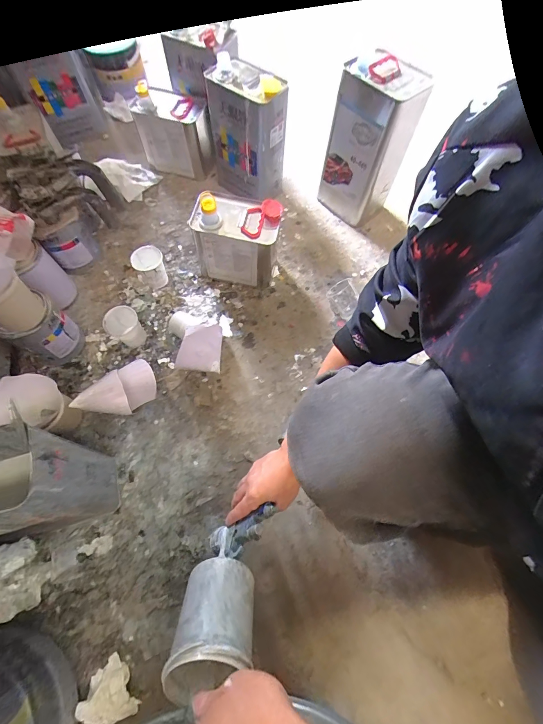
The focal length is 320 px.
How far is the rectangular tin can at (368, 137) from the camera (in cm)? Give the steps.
Opposite edges: (400, 57), (334, 215)
Real span: about 41.2 cm
Span in the image = sqrt((400 - 334)^2 + (215 - 57)^2) = 171 px
Distance from the camera = focal length * real span / span in the image = 320 * 41.2 / 171 = 77.1 cm
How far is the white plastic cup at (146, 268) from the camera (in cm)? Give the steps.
Opposite edges: (143, 245), (155, 290)
Real span: about 10.9 cm
Span in the image = sqrt((155 - 143)^2 + (290 - 245)^2) = 47 px
Distance from the camera = focal length * real span / span in the image = 320 * 10.9 / 47 = 74.2 cm
